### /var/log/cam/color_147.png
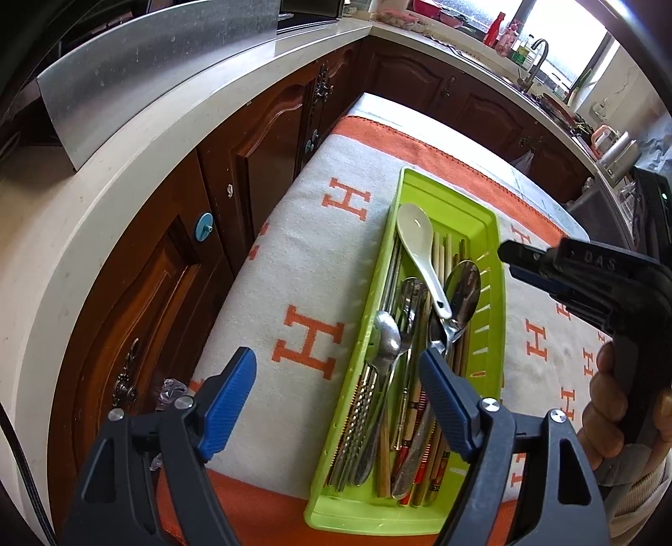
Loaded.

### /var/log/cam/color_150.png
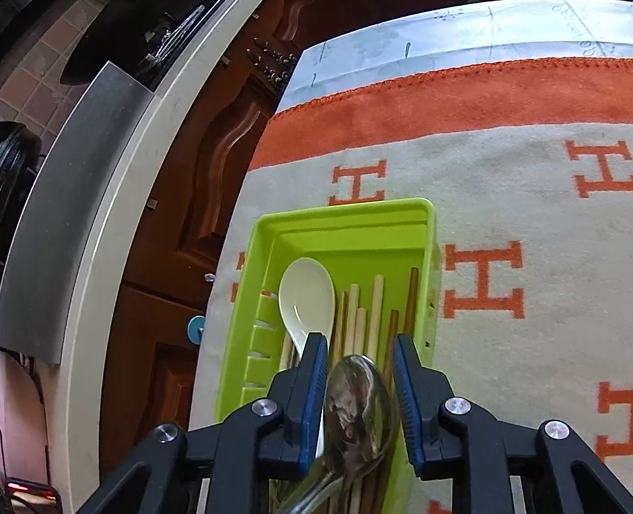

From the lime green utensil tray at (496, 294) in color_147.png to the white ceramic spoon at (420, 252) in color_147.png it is 81mm.
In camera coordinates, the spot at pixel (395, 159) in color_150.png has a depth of 230mm.
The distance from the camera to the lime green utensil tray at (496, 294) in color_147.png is 199mm.
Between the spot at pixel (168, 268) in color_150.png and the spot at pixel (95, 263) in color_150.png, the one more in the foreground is the spot at pixel (95, 263) in color_150.png.
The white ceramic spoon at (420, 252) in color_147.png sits 228mm from the camera.
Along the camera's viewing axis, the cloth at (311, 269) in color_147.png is 216mm out.
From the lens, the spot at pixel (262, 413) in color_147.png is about 162mm away.
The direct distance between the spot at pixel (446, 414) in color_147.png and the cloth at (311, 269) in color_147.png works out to 161mm.
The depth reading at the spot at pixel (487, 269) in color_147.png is 226mm.
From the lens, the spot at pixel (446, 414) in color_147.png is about 78mm away.
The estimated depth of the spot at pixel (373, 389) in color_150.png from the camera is 146mm.
